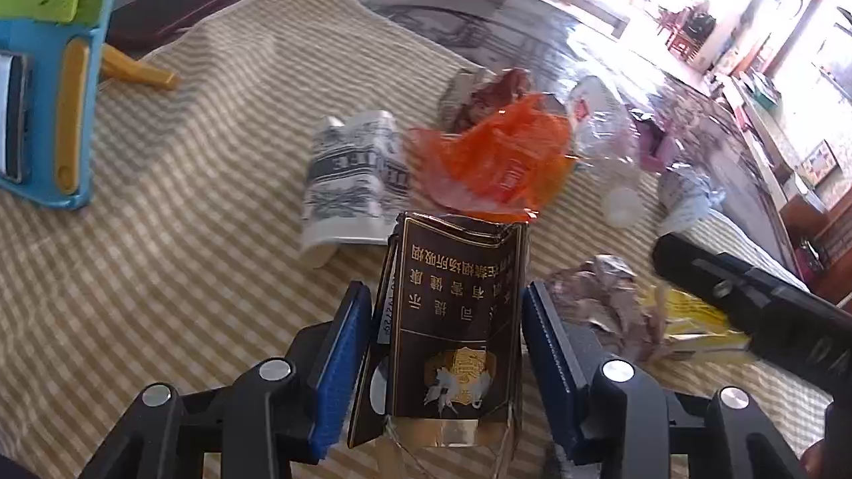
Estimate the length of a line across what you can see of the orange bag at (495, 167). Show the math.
Actual size ≈ 9.8 cm
Opposite edges: (423, 190), (569, 145)
Size in pixels = √((569 - 423)² + (190 - 145)²) = 153 px
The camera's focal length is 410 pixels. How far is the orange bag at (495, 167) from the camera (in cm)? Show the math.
Distance = focal length · actual size / size in pixels = 410 · 9.8 / 153 = 26.3 cm
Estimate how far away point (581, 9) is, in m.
1.917
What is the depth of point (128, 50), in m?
0.256
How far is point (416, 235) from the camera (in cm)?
11.8
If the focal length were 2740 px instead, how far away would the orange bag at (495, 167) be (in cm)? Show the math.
Distance = focal length · actual size / size in pixels = 2740 · 9.8 / 153 = 175.5 cm
